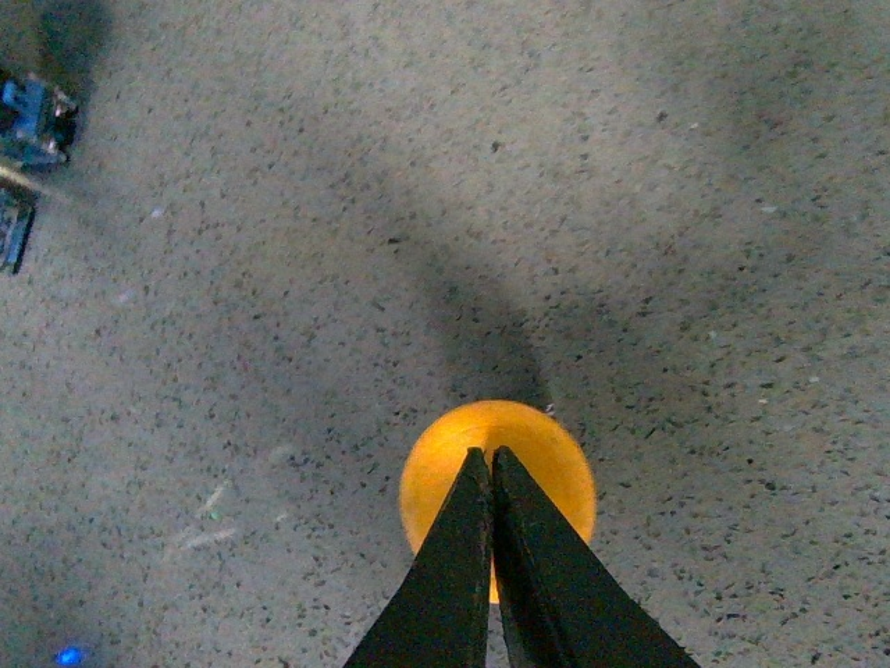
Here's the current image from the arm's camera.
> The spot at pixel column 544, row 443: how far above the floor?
About 0.072 metres
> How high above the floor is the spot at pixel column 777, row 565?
About 0.000 metres
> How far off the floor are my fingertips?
About 0.078 metres
